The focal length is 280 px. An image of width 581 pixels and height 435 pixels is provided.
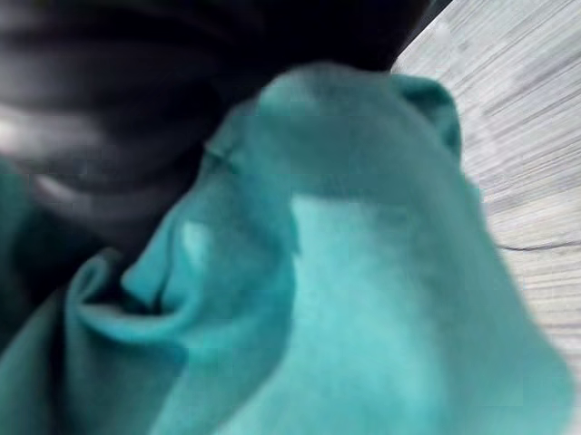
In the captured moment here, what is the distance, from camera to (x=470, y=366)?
0.048m

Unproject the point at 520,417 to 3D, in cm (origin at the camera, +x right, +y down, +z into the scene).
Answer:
(4.2, 3.2, 5.0)

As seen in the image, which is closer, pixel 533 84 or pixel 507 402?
pixel 507 402

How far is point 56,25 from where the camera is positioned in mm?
49

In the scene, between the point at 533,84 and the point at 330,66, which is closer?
the point at 330,66

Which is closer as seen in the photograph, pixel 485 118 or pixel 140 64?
pixel 140 64

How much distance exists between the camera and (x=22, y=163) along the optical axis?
0.062 meters

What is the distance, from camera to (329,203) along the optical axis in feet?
0.181

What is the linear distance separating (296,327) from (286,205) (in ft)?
0.079

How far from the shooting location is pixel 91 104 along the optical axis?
0.188 ft

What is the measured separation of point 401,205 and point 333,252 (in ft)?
0.050

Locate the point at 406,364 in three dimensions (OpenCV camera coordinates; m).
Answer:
(0.020, 0.022, 0.047)

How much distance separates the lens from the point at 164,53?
0.188ft

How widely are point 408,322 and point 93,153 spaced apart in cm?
7.2

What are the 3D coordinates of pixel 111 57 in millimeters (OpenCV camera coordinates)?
(-33, -34, 54)

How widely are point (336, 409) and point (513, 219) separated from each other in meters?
0.900

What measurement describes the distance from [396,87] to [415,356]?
5.4 cm

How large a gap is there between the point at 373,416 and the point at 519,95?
1014mm

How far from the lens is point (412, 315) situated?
0.047 meters

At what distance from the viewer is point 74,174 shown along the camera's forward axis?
0.065m

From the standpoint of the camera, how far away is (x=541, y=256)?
68.5 centimetres
